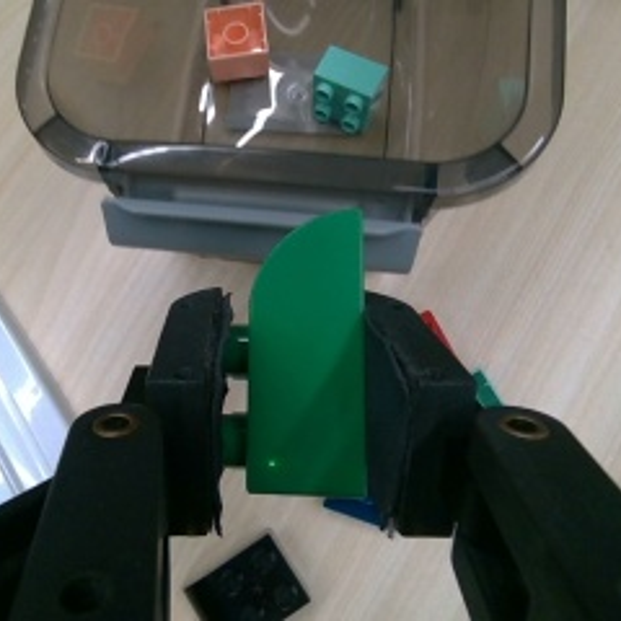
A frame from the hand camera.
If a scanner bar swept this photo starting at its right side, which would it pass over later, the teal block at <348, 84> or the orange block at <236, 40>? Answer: The orange block
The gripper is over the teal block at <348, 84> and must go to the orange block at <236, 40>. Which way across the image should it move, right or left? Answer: Left
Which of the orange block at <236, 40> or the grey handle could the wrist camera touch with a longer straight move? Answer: The orange block
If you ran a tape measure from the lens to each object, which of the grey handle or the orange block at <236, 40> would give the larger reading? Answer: The orange block
